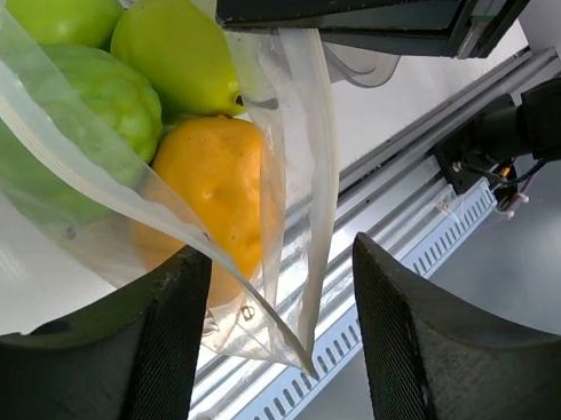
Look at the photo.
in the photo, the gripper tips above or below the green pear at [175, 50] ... Below
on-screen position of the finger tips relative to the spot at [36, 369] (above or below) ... Above
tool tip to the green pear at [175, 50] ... 9.9 cm
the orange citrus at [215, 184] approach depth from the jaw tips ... 3.3 cm
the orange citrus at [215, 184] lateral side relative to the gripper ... Left
